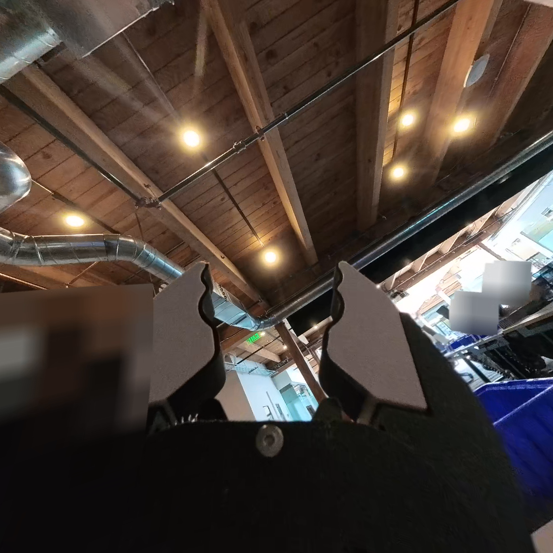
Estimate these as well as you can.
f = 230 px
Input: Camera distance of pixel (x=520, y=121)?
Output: 4.2 m
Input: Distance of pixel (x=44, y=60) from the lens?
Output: 1.4 m
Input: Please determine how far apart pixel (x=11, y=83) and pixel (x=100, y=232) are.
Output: 1.4 m
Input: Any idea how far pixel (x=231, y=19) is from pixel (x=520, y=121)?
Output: 5.5 m
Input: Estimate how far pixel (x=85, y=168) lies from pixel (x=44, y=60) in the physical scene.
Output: 0.7 m
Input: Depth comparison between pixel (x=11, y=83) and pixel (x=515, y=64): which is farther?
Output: pixel (x=515, y=64)
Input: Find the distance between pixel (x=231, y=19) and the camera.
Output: 1.4 m
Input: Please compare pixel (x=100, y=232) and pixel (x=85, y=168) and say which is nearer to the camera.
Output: pixel (x=85, y=168)
